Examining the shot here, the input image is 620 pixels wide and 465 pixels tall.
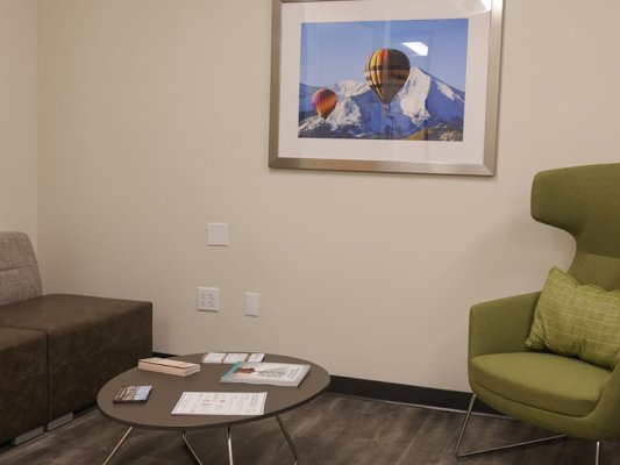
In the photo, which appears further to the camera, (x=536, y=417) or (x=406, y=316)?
(x=406, y=316)

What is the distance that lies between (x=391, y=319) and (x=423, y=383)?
0.34 metres

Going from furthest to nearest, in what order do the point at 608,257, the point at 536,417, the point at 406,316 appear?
the point at 406,316, the point at 608,257, the point at 536,417

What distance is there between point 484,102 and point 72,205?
2312mm

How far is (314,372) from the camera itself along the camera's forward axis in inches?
107

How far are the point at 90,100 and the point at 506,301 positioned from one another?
8.14 ft

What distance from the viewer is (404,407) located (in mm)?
3465

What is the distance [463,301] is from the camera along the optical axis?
3392mm

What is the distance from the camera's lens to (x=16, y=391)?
9.49ft

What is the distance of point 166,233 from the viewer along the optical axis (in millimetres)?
3937

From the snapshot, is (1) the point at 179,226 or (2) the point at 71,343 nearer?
(2) the point at 71,343

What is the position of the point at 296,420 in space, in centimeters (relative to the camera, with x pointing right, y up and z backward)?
(-6, -83, -326)

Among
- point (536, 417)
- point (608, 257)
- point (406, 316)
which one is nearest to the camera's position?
point (536, 417)

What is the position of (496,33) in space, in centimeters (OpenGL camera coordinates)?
(82, 88, -322)

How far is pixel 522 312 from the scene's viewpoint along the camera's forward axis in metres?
2.97

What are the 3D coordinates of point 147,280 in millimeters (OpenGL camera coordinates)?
(-879, -261, -4005)

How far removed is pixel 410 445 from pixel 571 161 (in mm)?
1407

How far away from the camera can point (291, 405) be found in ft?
7.72

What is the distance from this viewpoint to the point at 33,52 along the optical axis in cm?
411

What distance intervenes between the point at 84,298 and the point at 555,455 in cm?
235

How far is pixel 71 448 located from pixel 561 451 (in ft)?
6.41

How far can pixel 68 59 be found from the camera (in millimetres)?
4071

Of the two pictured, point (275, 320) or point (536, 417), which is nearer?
point (536, 417)
